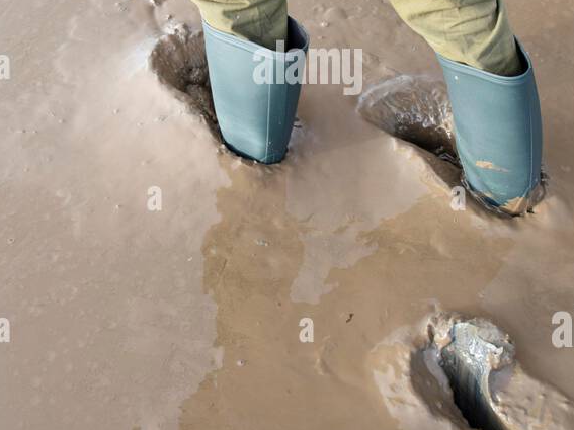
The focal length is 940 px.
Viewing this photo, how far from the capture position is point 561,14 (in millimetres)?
2584

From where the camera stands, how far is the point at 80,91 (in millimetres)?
2379

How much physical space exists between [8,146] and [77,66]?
0.29 m

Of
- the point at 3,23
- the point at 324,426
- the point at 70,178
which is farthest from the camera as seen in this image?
the point at 3,23

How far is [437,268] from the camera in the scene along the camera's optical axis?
202 centimetres

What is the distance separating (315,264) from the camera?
2.05 metres

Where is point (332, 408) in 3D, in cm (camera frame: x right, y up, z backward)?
(9, -37, -184)

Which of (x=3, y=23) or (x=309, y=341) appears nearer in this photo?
(x=309, y=341)

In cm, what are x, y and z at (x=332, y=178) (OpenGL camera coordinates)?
(11, 9, -217)

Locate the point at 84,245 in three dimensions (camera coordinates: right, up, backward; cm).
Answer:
(-45, -7, -211)

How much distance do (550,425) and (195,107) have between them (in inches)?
42.1

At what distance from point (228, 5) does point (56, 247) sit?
692 mm

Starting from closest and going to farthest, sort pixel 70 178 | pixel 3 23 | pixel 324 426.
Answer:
1. pixel 324 426
2. pixel 70 178
3. pixel 3 23

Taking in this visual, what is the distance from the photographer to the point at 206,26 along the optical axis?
193 cm

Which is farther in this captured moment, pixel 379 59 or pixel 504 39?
pixel 379 59

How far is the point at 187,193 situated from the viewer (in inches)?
84.5

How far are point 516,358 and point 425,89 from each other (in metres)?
0.78

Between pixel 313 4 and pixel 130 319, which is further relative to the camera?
pixel 313 4

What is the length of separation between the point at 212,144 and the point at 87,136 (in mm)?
334

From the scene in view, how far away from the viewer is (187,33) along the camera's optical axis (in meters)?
2.46

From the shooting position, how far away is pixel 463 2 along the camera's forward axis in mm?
1765

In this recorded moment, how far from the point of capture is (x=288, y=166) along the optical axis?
85.8 inches

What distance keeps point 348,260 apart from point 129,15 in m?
1.00
